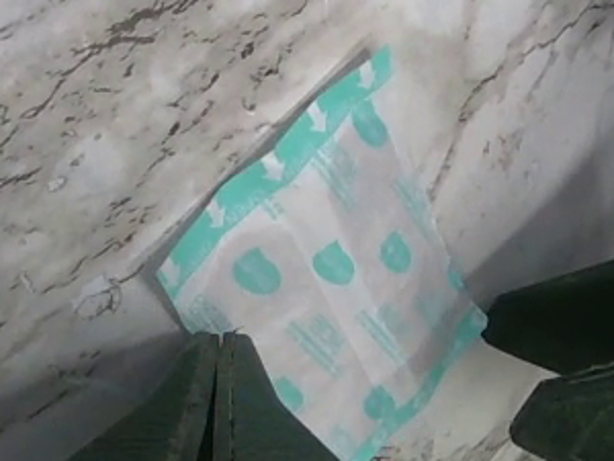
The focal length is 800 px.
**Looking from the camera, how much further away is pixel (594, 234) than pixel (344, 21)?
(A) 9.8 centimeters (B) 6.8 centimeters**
(A) 9.8 centimeters

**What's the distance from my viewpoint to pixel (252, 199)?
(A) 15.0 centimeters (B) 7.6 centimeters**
(A) 15.0 centimeters

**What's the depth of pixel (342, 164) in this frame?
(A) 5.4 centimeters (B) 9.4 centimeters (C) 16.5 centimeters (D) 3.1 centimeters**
(C) 16.5 centimeters

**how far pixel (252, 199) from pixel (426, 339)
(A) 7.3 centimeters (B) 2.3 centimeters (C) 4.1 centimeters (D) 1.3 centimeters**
(A) 7.3 centimeters

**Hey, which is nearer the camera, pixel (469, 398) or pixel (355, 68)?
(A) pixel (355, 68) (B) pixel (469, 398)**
(A) pixel (355, 68)

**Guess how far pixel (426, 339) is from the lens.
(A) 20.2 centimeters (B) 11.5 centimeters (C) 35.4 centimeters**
(A) 20.2 centimeters

